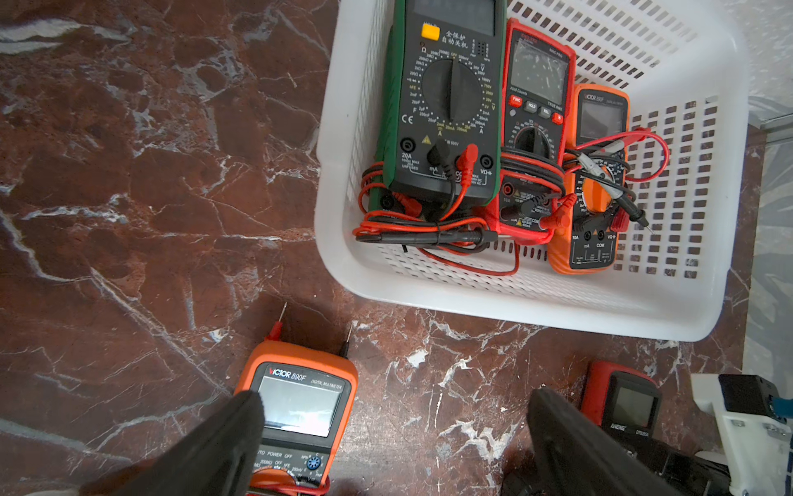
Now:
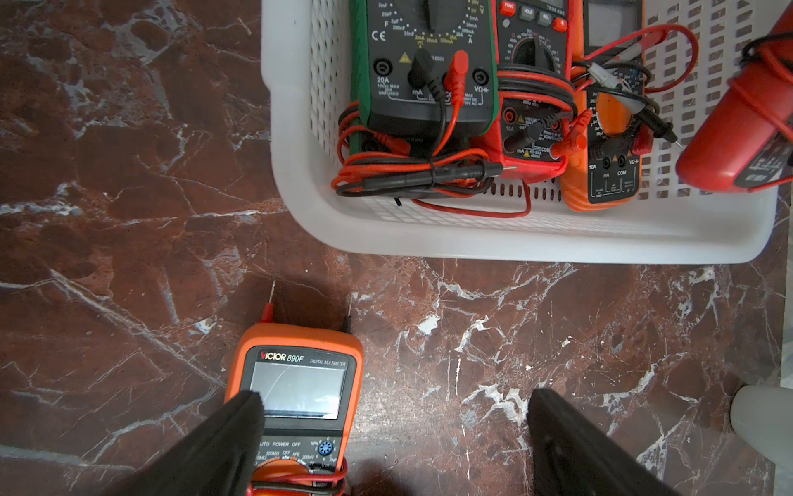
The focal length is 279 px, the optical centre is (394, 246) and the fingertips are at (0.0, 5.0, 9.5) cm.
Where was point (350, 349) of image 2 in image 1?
[347, 374]
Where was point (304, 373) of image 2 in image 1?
[303, 391]
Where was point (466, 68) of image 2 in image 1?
[475, 158]
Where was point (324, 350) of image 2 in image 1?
[325, 372]
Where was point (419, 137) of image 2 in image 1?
[429, 199]
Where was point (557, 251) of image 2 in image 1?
[535, 314]
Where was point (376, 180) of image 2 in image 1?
[391, 235]
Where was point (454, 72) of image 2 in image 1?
[465, 160]
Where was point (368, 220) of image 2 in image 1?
[381, 271]
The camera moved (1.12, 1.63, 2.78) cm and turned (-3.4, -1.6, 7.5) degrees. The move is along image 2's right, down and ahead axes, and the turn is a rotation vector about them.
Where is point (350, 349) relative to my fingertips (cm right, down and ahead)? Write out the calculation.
Match in image 1: (347, 374)
Lens distortion: small, but non-square pixels can throw off triangulation
Depth by eye ≈ 18.5 cm
Right of the camera ≈ -2.9 cm
Down from the camera ≈ 6.4 cm
From the fingertips = (right, down, depth) - fingertips = (-2.9, 6.4, 18.5) - (0.0, 5.0, 9.5) = (-2.9, 1.4, 9.0) cm
Would closing now pinch that exact spot? no
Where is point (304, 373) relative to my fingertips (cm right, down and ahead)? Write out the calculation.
Match in image 1: (303, 391)
Lens distortion: small
Without the rotation = (303, 391) rotated by (3.4, 1.6, -7.5) degrees = (332, 379)
Disparity in x = 332 - 304 = 28 px
Pixels from centre = 332 - 394 = -62 px
Depth = (focal length × move right - pixels from centre × move ahead) / disparity = (279 × 1.12 - (-62) × 2.78) / 28 = (312.48 - (-172.36)) / 28 = 484.84 / 28 = 17.3 cm
Right of the camera ≈ -5.6 cm
Down from the camera ≈ 7.4 cm
From the fingertips = (right, down, depth) - fingertips = (-5.6, 7.4, 17.3) - (0.0, 5.0, 9.5) = (-5.6, 2.4, 7.8) cm
Would closing now pinch that exact spot? no
